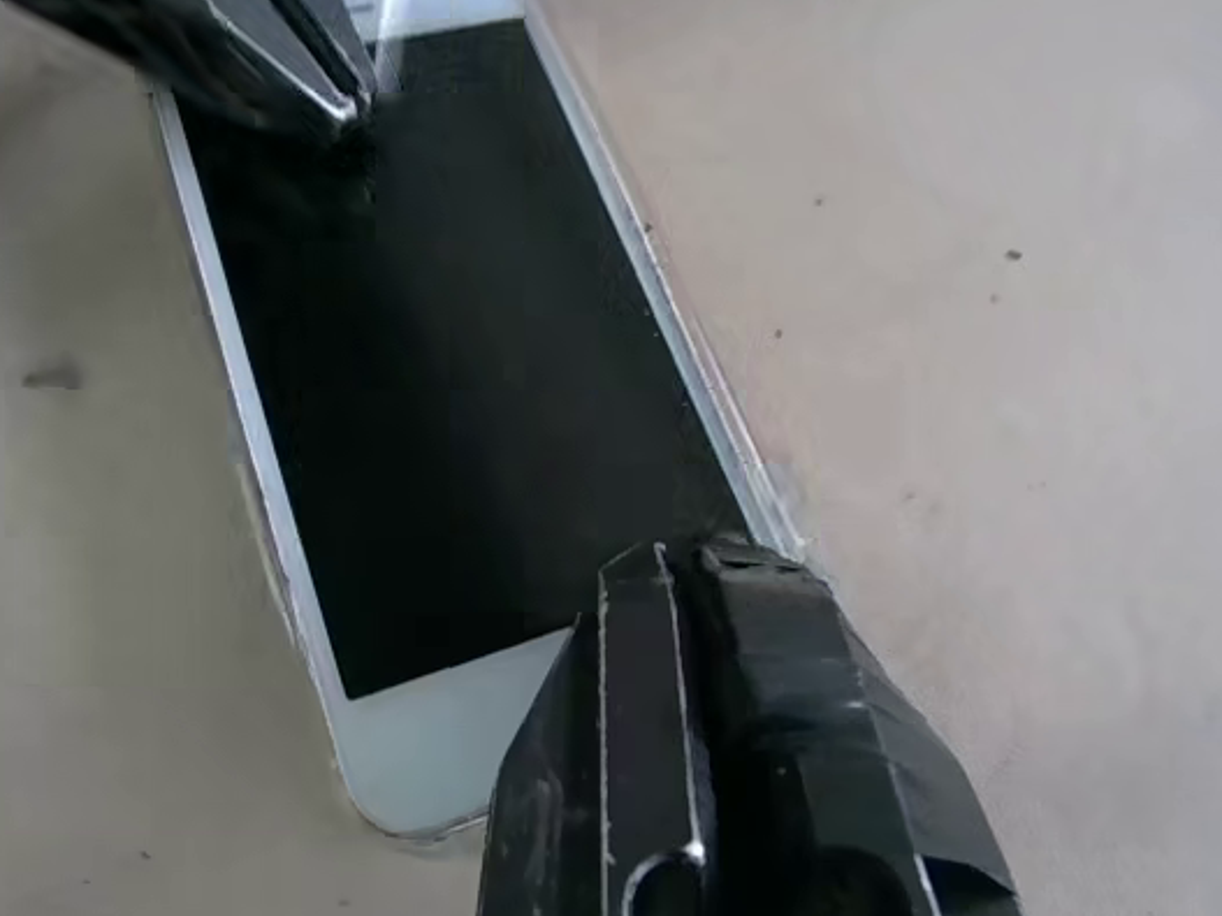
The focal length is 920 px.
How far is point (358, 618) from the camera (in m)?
0.101
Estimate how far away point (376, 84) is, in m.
0.124
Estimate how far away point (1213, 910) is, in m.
0.107
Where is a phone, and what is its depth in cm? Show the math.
Position in the image: (476, 395)
Edge pixels: (244, 459), (656, 266)
Apparent size = √((656 - 244)² + (459 - 266)²) = 455 px
Physical size ≈ 5.7 cm
Depth = focal length · physical size / apparent size = 920 · 5.7 / 455 = 11.5 cm
